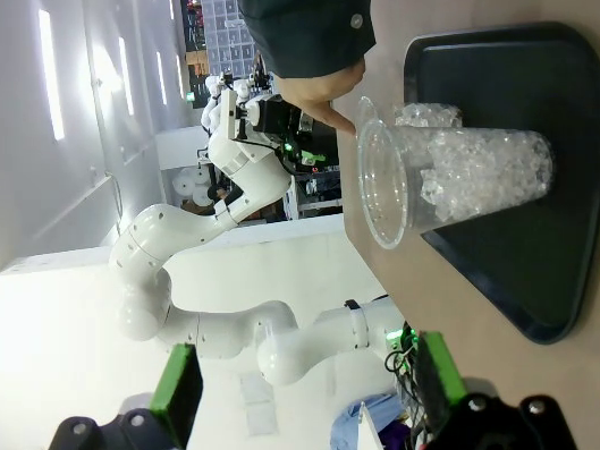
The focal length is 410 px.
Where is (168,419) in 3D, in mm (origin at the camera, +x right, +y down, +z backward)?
(-36, 55, -101)

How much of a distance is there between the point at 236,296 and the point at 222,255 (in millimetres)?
227

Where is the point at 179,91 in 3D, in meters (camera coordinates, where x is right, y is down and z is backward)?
(-2.112, -2.376, -6.710)

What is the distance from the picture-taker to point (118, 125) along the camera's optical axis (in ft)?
14.040

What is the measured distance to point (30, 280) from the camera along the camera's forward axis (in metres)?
1.854

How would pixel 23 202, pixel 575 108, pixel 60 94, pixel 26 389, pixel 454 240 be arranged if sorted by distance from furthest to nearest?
pixel 60 94
pixel 23 202
pixel 26 389
pixel 454 240
pixel 575 108

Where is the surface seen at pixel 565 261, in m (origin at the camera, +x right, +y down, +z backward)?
(0.217, 0.030, -0.282)

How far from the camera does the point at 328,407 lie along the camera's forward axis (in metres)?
2.398

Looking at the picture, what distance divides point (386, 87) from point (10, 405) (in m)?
2.945

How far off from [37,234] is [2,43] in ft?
4.646

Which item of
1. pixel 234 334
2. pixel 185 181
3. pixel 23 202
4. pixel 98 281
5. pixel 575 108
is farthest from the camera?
pixel 185 181

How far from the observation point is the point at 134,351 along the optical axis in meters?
2.066

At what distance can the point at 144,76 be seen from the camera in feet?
16.847

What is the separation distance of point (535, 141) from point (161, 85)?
6.411 metres

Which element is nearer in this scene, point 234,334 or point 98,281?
point 234,334

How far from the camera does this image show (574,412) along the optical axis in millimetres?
271

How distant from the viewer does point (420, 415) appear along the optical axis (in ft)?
2.993

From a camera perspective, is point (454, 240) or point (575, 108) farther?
point (454, 240)

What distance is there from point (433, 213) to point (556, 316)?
0.543ft

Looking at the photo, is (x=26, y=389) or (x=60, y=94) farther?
(x=60, y=94)

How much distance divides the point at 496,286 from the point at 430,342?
1.049ft

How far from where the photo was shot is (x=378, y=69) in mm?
633

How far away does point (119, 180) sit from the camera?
4280 mm
